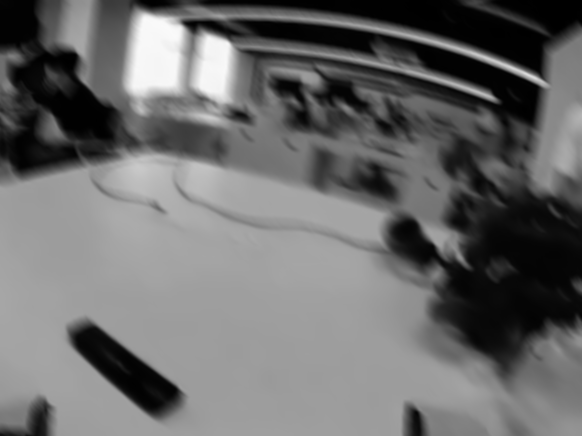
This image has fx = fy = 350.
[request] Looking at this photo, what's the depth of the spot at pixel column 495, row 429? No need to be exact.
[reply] 319 mm
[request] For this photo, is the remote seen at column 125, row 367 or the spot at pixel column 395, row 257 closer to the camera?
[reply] the remote seen at column 125, row 367
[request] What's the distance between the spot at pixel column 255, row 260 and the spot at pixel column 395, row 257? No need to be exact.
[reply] 296 mm
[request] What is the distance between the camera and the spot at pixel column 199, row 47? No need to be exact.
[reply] 4615 mm
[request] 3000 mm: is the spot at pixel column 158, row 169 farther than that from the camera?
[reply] no
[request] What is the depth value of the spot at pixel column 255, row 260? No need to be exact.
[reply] 615 mm
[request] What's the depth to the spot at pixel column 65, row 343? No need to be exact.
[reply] 311 mm
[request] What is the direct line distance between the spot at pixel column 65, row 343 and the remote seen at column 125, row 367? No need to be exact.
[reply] 89 mm
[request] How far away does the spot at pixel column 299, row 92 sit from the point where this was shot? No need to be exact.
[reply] 4680 mm
